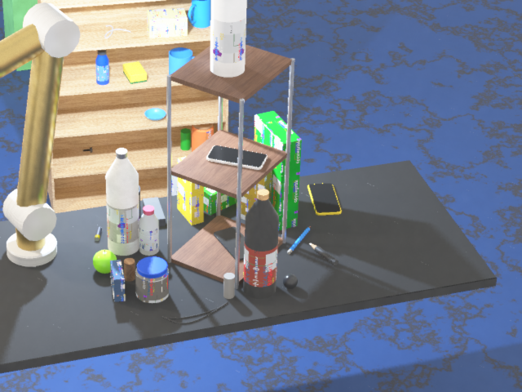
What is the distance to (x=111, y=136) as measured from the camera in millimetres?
5533

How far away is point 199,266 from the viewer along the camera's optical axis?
13.577 feet

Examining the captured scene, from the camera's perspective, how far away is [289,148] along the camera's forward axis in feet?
13.42

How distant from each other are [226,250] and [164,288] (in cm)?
27.4

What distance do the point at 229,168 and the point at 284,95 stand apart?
2243 mm

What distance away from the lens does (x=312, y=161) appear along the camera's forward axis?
5.82m

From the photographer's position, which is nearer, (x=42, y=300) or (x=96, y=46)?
(x=42, y=300)

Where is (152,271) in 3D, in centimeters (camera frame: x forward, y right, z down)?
(397.2, -28.4, 19.7)

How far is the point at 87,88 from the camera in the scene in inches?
205.62

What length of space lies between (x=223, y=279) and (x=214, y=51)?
647 millimetres

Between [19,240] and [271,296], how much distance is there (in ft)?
2.29

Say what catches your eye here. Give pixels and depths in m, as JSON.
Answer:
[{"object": "ball", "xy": [289, 281], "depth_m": 4.064}, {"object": "cylinder", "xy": [129, 269], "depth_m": 4.073}]

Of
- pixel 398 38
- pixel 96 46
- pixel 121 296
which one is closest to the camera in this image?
pixel 121 296

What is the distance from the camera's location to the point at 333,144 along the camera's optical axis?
5.93 metres

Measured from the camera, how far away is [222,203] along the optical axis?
172.49 inches

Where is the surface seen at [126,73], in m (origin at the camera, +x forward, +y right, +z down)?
(5.279, -0.465, -0.423)

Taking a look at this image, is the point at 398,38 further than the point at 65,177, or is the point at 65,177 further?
the point at 398,38

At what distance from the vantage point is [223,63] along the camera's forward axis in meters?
3.83
